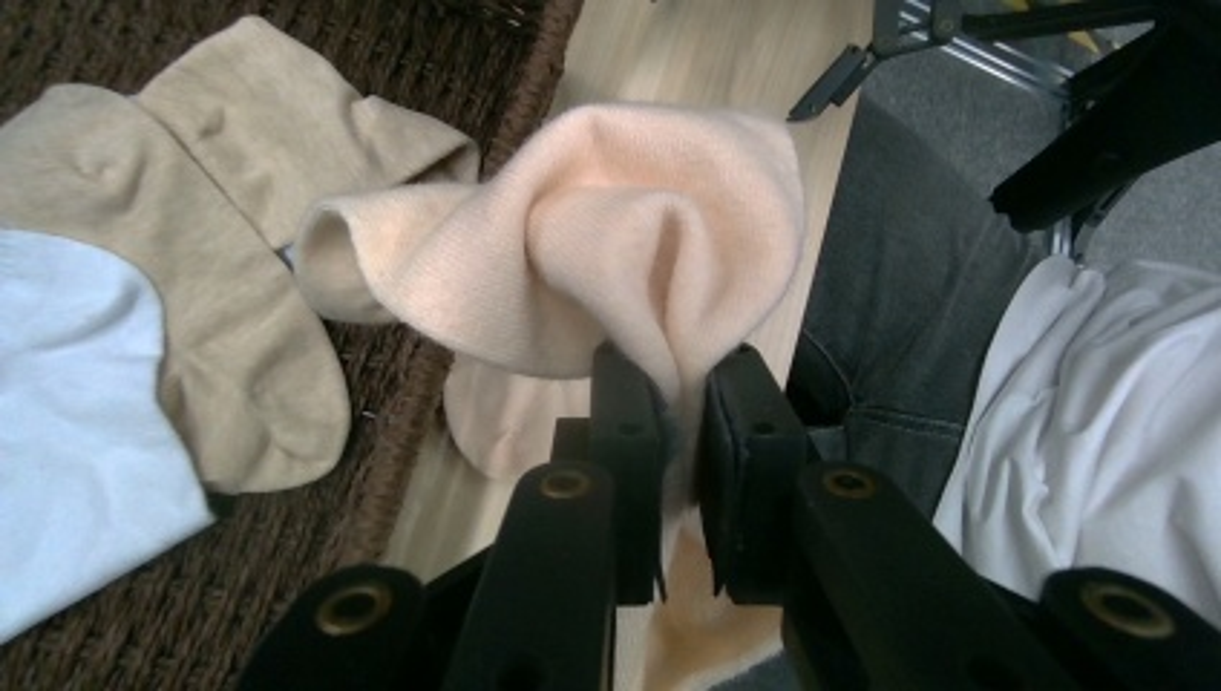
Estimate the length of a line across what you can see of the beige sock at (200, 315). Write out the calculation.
Real size ≈ 16.0 cm
Edge pixels: (38, 103), (321, 474)
Size in pixels = sqrt((321 - 38)^2 + (474 - 103)^2) = 467 px
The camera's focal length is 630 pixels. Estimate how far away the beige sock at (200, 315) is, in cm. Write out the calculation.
Distance = focal length * real size / size in pixels = 630 * 16.0 / 467 = 21.6 cm
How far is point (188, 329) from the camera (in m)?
0.227
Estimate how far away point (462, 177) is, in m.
0.261
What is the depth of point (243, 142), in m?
0.239
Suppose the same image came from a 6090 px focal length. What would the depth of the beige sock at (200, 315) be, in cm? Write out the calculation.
Distance = focal length * real size / size in pixels = 6090 * 16.0 / 467 = 208.7 cm
